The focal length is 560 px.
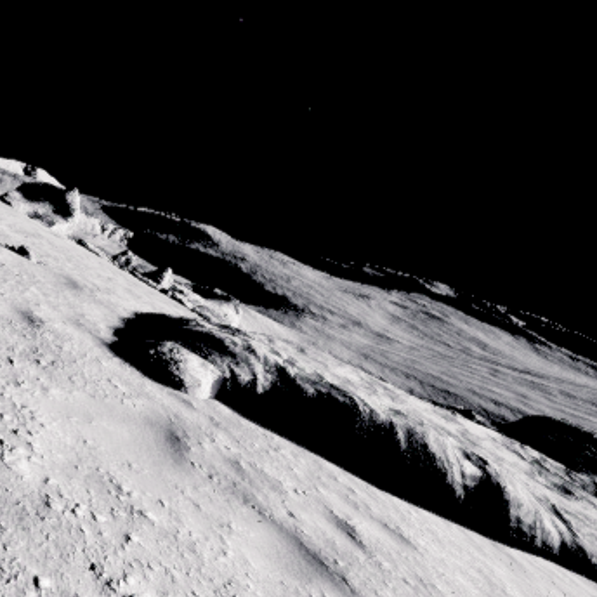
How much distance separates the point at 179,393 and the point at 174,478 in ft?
8.21

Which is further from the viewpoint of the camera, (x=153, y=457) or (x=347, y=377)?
(x=347, y=377)

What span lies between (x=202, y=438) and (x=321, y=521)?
1451 millimetres

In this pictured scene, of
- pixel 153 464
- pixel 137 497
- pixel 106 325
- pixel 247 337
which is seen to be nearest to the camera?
pixel 137 497

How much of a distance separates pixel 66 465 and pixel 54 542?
84cm

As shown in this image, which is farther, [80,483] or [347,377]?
[347,377]

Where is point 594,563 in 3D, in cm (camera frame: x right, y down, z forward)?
(542, 481, 1070)

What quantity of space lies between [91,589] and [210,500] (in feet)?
5.80

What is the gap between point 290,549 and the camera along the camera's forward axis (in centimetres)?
458

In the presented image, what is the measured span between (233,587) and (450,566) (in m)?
3.78

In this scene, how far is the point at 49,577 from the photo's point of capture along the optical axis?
276cm

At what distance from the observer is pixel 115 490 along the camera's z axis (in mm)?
3856

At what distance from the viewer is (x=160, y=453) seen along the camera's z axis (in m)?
4.88

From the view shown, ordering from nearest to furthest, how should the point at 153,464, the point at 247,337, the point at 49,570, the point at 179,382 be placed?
the point at 49,570
the point at 153,464
the point at 179,382
the point at 247,337

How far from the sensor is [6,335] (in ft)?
17.9

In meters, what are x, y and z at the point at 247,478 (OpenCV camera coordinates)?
(-0.50, 1.72, 5.54)

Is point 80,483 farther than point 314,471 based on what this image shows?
No

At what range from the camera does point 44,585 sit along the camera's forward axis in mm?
2685

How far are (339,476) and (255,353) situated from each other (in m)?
2.33

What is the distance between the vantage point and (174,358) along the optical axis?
7428 millimetres

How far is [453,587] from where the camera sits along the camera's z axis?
19.4 ft

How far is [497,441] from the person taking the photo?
59.4 feet

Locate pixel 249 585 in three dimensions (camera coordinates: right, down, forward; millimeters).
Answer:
(-320, 1820, 3703)
